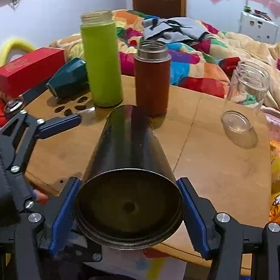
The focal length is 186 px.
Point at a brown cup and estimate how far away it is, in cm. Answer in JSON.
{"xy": [151, 77], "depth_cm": 28.0}
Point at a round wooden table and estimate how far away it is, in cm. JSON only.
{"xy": [217, 164], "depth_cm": 25.9}
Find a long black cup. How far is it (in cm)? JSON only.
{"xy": [127, 164], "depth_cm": 9.7}
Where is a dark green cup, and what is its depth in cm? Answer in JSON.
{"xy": [66, 82], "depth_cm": 37.5}
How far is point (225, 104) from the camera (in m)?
0.315
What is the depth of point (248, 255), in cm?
15.9
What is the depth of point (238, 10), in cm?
143.7
